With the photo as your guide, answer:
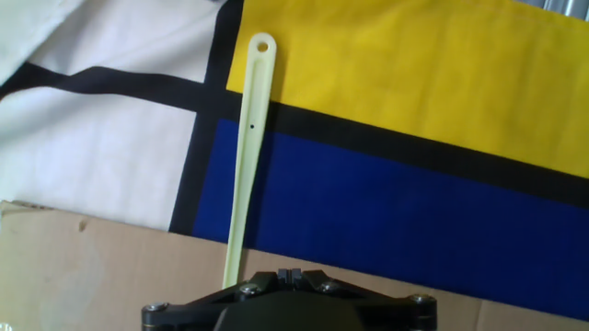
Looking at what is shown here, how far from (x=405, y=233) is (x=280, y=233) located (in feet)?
0.370

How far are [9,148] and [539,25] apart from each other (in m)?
0.483

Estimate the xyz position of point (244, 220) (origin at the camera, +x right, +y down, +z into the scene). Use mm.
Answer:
(-48, 52, 372)

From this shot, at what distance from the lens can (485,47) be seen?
0.371m

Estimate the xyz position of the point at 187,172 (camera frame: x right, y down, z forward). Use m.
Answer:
(-0.099, 0.009, 0.374)

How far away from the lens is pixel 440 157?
0.373m

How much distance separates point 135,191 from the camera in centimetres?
37.5

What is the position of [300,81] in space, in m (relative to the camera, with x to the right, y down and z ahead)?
(0.003, -0.072, 0.371)

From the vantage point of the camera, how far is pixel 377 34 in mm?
370

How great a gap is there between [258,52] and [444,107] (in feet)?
0.568

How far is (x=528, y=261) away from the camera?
0.375m

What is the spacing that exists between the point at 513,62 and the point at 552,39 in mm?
40

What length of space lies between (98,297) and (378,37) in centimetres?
33.9

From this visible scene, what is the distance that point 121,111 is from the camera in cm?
37.2

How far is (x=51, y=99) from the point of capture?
36.6 cm

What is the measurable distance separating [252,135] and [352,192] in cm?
10.3

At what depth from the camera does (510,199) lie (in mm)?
374

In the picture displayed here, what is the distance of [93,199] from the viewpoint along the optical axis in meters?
0.374
